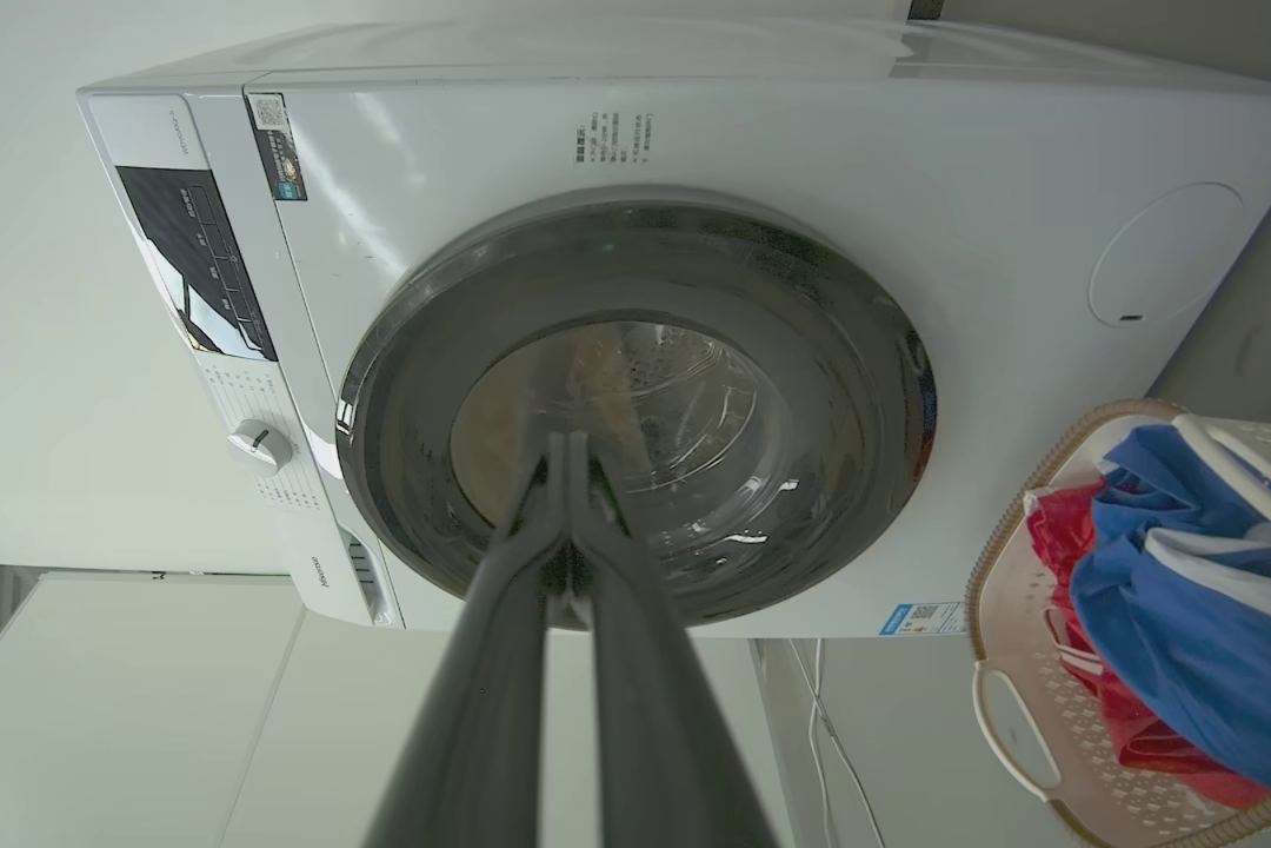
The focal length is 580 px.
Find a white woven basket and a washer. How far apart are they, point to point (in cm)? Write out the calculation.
White woven basket: pixel (1126, 808), depth ≈ 40.3 cm
Washer: pixel (797, 251), depth ≈ 35.4 cm
Difference in the image plane ≈ 48.2 cm
Depth difference = 40.3 - 35.4 = 4.9 cm
Total distance = sqrt(difference in the image plane^2 + depth difference^2) = sqrt(48.2^2 + 4.9^2) = 48.4 cm
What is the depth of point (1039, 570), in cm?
51.3
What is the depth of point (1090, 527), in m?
0.449
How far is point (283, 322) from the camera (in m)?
0.454
